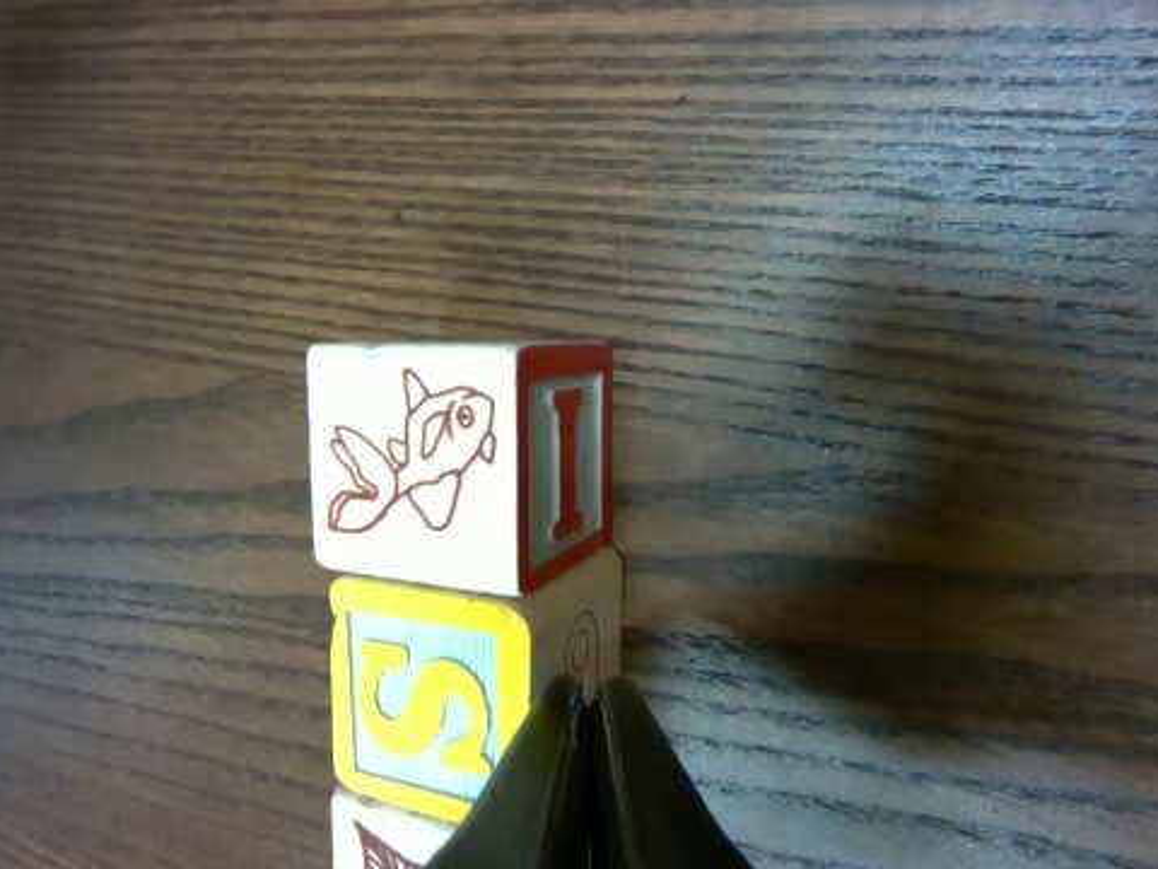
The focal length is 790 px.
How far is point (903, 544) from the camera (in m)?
0.102
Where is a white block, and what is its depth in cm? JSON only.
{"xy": [382, 829], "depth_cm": 10.2}
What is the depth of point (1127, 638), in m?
0.093
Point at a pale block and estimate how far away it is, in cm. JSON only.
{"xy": [461, 447], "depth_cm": 9.1}
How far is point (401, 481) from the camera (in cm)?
9.5
